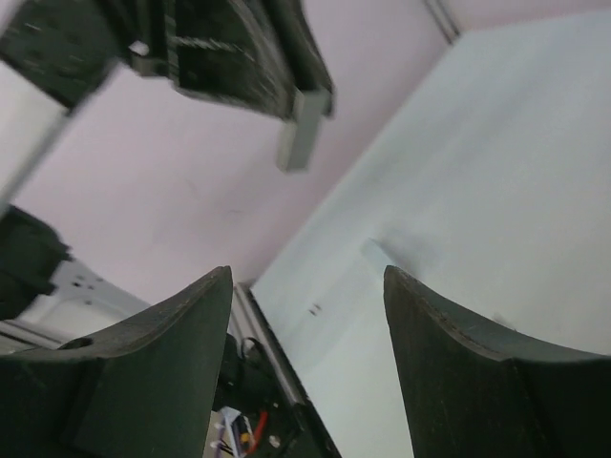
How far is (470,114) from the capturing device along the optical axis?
612mm

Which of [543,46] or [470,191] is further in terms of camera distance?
[543,46]

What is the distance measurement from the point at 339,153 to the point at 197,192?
31.4cm

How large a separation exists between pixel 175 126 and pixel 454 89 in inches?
20.55

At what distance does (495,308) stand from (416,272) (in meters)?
0.123

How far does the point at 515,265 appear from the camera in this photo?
407mm

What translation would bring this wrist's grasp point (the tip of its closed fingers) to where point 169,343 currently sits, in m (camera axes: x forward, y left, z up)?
(-0.067, 0.030, -0.008)

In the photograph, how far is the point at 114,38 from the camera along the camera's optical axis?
0.604 feet

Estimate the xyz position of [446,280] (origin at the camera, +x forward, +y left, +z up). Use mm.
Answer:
(459, -168, -60)

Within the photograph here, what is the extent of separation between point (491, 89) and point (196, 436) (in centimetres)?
67.4

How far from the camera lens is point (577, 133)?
44.8cm

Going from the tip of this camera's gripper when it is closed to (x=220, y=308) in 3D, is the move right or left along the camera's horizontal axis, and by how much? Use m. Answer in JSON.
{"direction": "left", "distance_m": 0.030}

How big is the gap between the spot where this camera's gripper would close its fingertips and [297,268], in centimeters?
57.2

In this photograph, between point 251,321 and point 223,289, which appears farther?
point 251,321

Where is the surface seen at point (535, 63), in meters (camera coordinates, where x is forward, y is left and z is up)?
(0.573, -0.349, 0.261)

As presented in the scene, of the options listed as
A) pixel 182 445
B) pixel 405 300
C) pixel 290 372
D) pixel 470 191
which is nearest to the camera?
pixel 182 445

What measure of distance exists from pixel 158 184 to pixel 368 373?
51.4 centimetres

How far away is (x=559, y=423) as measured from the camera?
0.049 meters

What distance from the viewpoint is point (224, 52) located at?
0.158 meters

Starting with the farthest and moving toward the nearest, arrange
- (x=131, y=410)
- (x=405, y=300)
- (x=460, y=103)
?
(x=460, y=103) > (x=405, y=300) > (x=131, y=410)

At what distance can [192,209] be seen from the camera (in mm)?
752

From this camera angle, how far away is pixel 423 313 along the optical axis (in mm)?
96

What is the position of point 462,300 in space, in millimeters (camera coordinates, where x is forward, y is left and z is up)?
(428, -176, -79)

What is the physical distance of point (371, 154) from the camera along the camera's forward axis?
763 millimetres

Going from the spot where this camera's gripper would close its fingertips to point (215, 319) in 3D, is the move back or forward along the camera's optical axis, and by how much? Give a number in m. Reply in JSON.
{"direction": "back", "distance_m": 0.028}

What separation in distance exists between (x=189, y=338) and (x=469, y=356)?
6.7cm

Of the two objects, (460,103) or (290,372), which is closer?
(290,372)
